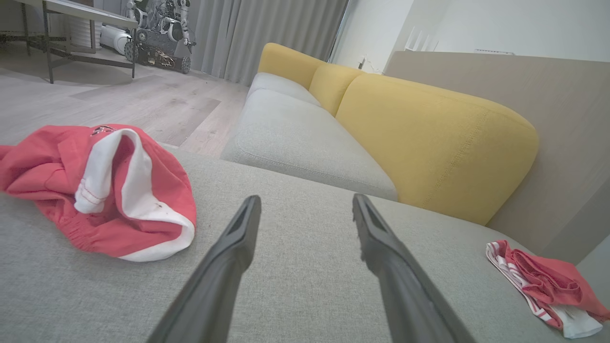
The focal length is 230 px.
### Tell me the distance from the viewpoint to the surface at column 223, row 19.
Maybe 3045 mm.

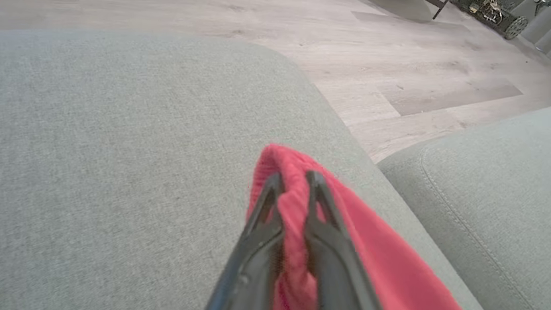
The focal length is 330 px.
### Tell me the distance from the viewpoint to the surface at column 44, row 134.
Maybe 259 mm.

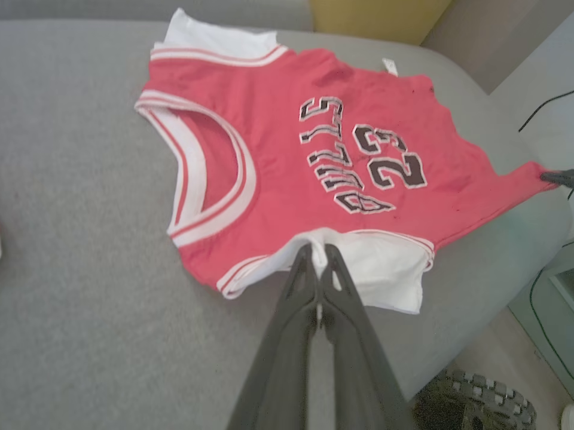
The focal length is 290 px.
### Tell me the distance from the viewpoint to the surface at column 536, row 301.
Maybe 739 mm.

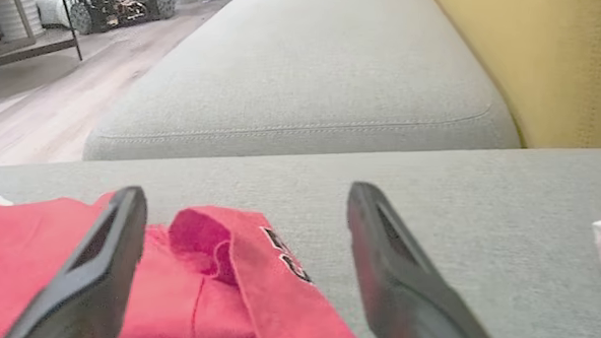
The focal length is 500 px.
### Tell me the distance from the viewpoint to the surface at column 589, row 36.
Maybe 490 mm.

